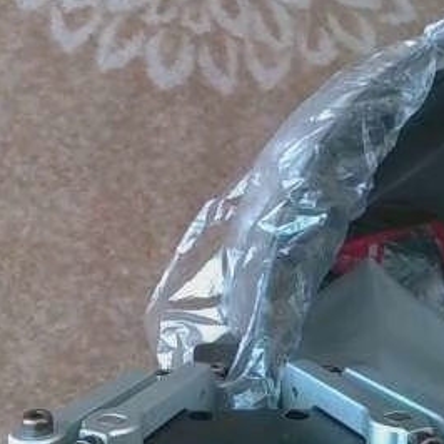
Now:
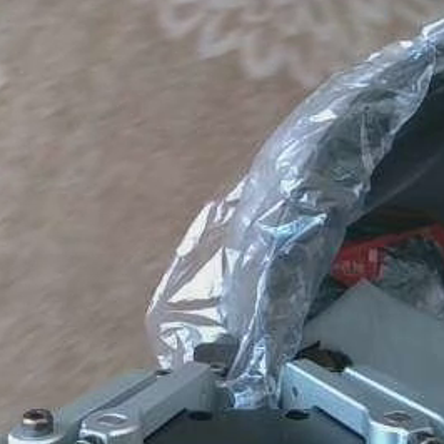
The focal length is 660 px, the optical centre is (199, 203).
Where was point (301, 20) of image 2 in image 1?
[212, 14]
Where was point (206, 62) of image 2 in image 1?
[106, 76]
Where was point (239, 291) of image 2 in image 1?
moved
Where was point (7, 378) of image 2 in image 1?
out of view
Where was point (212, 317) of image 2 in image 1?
moved
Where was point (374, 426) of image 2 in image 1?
moved
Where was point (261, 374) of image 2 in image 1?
moved
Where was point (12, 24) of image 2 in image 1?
out of view
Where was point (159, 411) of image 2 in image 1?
moved
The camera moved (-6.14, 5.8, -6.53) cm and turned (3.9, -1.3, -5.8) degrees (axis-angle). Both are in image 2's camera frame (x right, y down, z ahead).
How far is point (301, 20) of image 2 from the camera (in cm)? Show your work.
In image 1: (212, 14)
Lens distortion: small
Corrected for the turn = (212, 14) rotated by (-3.9, 1.3, 5.8) degrees = (243, 64)
Shift in x = 243 − 301 = -58 px
Pixels from centre = 243 − 199 = 44 px
Depth = (focal length × move right − pixels from centre × move ahead) / shift = (660 × (-6.14) − 44 × (-6.53)) / (-58) = (-4052.4 − (-287.32)) / (-58) = -3765.08 / (-58) = 64.9 cm
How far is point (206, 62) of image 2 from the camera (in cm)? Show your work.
In image 1: (106, 76)
Lens distortion: small
Corrected for the turn = (106, 76) rotated by (-3.9, 1.3, 5.8) degrees = (133, 114)
Shift in x = 133 − 206 = -73 px
Pixels from centre = 133 − 199 = -66 px
Depth = (focal length × move right − pixels from centre × move ahead) / shift = (660 × (-6.14) − (-66) × (-6.53)) / (-73) = (-4052.4 − 430.98) / (-73) = -4483.38 / (-73) = 61.4 cm
